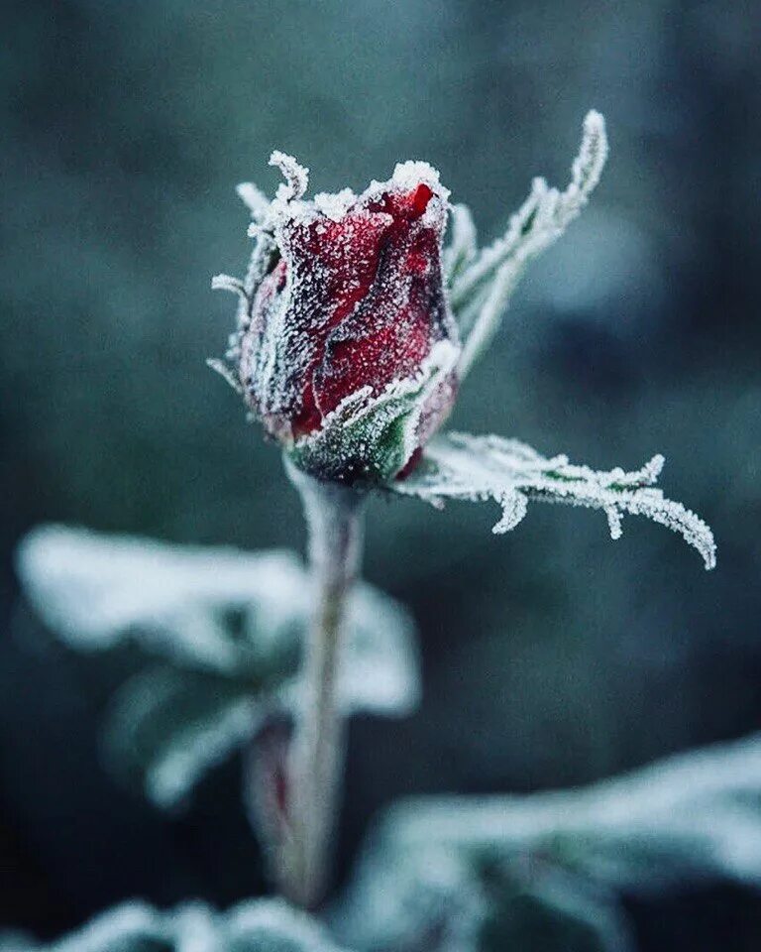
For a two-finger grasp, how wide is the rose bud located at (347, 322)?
2.1 centimetres
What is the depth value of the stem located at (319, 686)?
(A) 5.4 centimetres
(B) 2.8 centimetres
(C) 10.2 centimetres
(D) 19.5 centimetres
(D) 19.5 centimetres
